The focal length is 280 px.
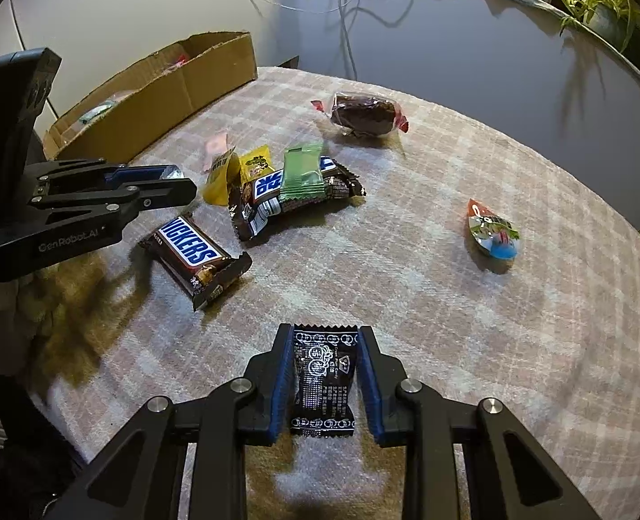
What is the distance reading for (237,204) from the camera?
0.16 m

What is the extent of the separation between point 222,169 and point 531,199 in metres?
0.24

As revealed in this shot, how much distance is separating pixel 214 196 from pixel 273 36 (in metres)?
0.62

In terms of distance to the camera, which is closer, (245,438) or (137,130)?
(245,438)

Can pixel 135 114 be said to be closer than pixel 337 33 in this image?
Yes

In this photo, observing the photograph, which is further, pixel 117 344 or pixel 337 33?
pixel 337 33

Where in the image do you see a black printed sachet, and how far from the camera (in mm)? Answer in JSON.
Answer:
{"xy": [323, 379], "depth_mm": 109}

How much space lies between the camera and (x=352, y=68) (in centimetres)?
60.3

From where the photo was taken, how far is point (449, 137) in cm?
20.8

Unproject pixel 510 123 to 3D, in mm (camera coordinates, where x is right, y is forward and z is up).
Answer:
(455, 481, 328)

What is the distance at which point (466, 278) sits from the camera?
143 millimetres

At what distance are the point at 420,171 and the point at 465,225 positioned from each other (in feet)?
0.17

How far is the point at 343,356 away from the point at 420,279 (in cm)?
6.3

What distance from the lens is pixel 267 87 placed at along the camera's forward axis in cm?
26.2

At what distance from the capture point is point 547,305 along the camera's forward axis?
129mm

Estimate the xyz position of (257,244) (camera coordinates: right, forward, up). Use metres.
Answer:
(-0.037, 0.159, 0.009)

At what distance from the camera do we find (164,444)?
0.164 ft

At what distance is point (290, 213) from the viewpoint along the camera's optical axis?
6.67 inches
